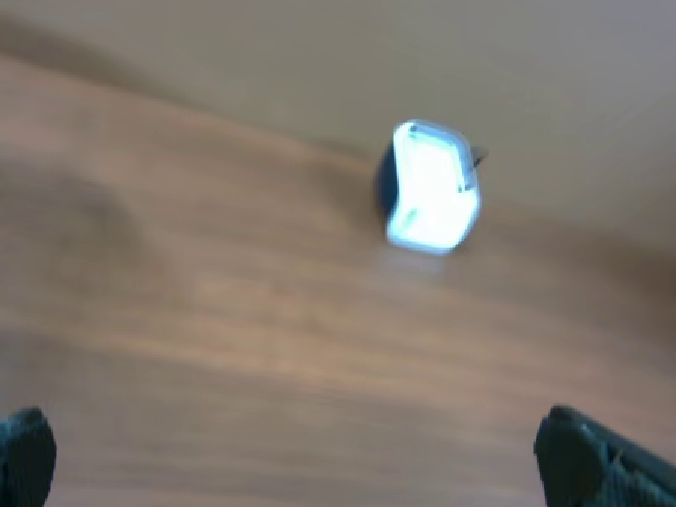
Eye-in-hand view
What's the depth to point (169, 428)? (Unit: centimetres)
Around 27.9 centimetres
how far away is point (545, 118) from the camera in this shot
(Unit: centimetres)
Around 65.9 centimetres
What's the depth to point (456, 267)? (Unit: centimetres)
Around 54.8 centimetres
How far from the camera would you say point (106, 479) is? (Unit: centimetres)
Around 24.4 centimetres
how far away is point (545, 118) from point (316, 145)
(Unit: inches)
Around 11.8 inches
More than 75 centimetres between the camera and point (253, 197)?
No
